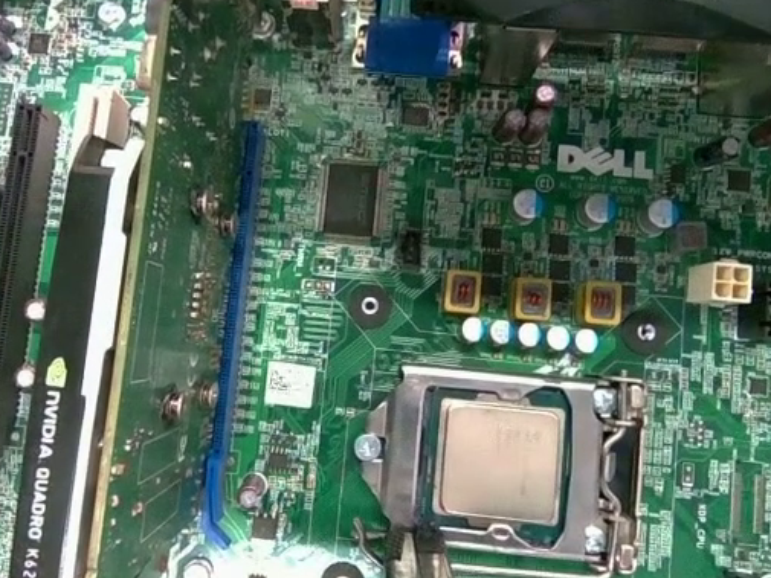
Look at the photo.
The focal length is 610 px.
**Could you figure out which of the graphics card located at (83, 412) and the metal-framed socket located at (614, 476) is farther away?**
The metal-framed socket

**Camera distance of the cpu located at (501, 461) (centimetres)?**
About 15.6cm

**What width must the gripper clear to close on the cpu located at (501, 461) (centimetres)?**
About 3.2cm

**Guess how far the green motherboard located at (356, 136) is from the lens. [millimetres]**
About 169mm

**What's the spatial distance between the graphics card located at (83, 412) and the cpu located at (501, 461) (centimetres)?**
About 10.5cm

